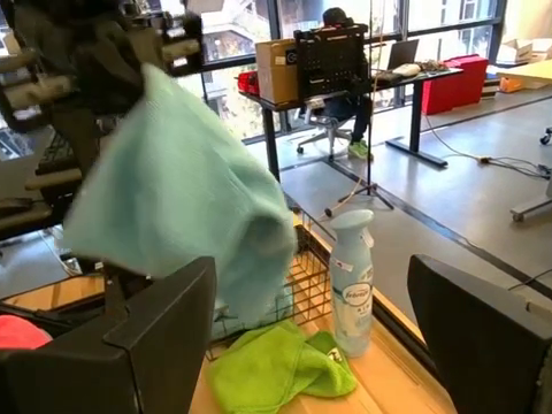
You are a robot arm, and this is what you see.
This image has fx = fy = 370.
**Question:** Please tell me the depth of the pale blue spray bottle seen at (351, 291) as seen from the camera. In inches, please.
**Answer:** About 19.7 inches.

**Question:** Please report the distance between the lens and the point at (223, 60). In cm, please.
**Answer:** It's roughly 353.3 centimetres from the lens.

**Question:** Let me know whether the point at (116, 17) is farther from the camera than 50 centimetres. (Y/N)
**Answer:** N.

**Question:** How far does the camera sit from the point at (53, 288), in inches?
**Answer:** Around 31.7 inches.

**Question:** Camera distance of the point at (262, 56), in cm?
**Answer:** 247.1 centimetres.

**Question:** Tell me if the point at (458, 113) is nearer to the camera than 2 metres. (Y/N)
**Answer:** N.

